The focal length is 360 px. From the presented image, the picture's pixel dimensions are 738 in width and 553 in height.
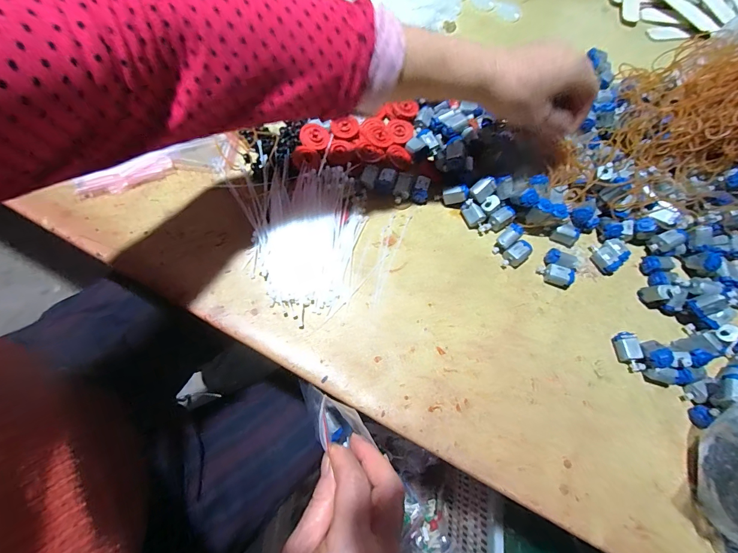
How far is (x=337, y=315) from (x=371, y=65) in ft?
0.69

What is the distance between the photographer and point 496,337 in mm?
350

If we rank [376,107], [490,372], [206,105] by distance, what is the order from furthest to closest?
[490,372]
[376,107]
[206,105]

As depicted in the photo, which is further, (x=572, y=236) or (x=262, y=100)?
(x=572, y=236)

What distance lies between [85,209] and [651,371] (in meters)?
0.57

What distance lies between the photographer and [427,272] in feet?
1.22

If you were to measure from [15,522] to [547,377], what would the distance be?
1.303 feet

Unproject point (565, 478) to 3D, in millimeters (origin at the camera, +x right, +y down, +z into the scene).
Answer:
(167, 172, 303)

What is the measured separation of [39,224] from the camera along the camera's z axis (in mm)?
338

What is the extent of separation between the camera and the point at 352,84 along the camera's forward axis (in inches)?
9.93

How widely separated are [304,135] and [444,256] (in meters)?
0.20

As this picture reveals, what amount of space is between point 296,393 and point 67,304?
0.975 ft

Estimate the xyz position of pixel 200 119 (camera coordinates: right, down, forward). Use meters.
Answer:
(-0.111, -0.104, 0.236)

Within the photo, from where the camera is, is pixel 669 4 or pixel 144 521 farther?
pixel 669 4

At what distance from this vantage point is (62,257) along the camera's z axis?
1.06 meters

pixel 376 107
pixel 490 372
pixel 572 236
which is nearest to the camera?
pixel 376 107

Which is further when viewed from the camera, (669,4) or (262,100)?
(669,4)

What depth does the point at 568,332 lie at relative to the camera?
0.36 meters

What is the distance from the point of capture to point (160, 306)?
44.2 cm

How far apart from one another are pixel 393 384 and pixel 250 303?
152mm

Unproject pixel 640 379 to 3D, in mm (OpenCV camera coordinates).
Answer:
(266, 102, 350)

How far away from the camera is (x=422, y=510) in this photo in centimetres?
82.1

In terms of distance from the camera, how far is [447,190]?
0.39 metres
